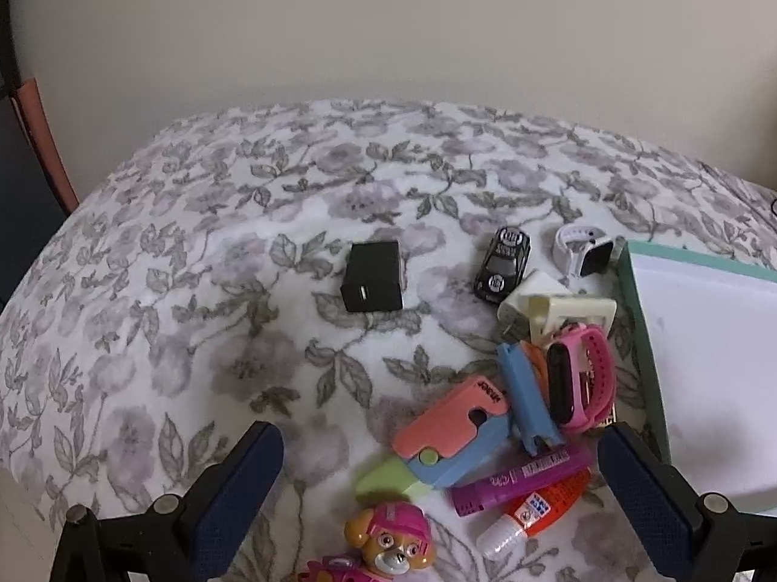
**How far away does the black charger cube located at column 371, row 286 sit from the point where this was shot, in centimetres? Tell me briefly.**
Depth: 25.4 cm.

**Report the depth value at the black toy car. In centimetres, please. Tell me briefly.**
Close to 27.5 cm.

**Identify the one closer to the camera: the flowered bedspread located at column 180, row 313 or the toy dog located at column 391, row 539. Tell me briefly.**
Looks like the toy dog.

